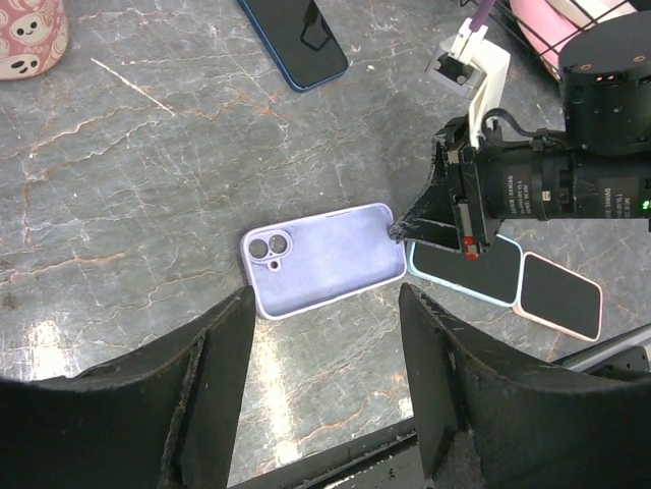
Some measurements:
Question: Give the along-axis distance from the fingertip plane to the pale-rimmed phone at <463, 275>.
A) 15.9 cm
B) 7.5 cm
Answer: A) 15.9 cm

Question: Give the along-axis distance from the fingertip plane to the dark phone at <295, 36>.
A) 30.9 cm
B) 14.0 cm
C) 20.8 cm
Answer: A) 30.9 cm

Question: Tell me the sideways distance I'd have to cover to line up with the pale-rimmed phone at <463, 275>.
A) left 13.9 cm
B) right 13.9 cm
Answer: B) right 13.9 cm

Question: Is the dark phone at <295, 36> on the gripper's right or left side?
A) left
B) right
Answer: A) left

